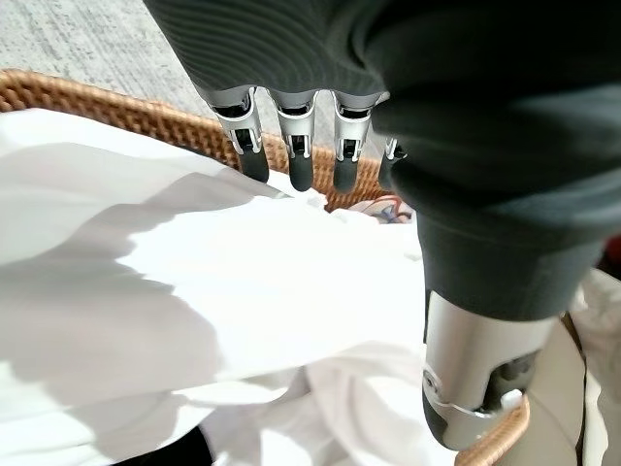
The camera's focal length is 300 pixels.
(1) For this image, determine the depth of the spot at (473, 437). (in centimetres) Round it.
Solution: 9 centimetres
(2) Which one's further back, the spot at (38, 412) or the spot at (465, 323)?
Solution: The spot at (38, 412)
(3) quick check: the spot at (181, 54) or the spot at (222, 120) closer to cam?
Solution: The spot at (181, 54)
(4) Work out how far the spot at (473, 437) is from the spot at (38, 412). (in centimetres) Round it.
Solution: 15 centimetres
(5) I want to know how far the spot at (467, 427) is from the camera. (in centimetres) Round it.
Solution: 9 centimetres
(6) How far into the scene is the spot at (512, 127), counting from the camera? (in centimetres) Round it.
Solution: 4 centimetres
